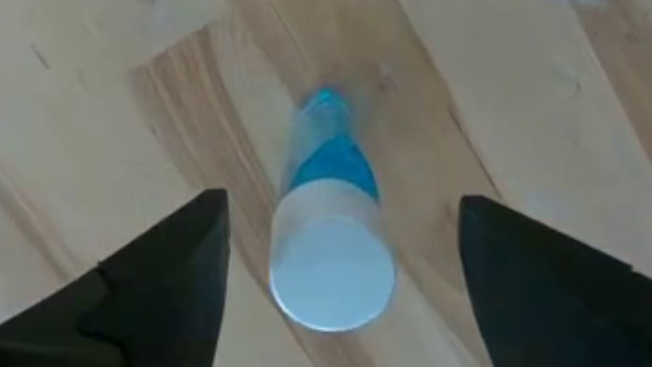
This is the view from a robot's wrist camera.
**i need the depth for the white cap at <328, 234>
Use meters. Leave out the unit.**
0.11

